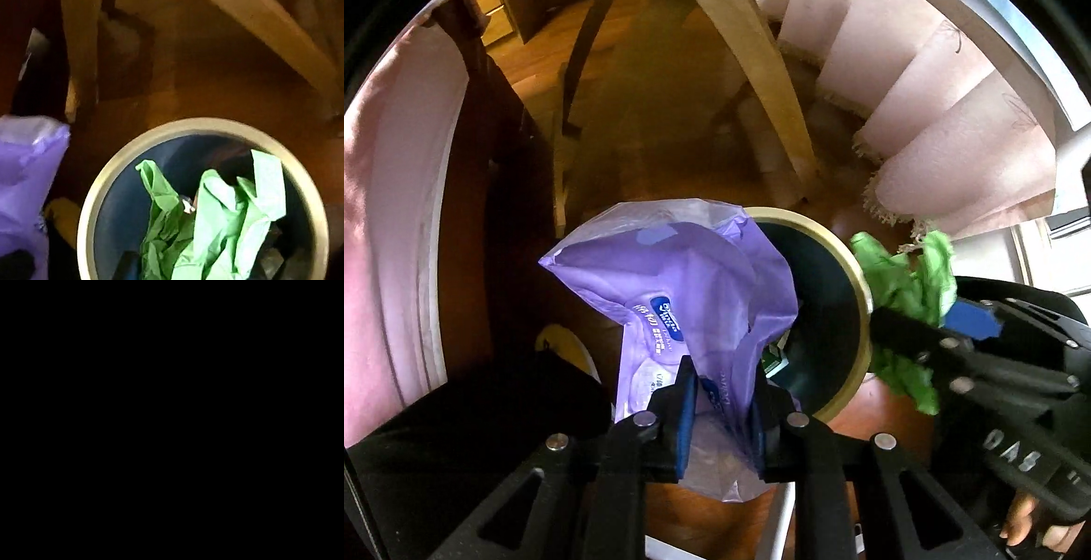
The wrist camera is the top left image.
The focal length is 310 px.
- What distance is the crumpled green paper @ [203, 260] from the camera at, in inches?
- That's 3.5 inches.
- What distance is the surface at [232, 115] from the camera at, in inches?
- That's 21.6 inches.
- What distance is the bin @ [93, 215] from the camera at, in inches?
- That's 11.7 inches.
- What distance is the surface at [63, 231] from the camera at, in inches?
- That's 20.7 inches.
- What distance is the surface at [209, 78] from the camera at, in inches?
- That's 23.1 inches.
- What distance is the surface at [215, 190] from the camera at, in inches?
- That's 3.7 inches.
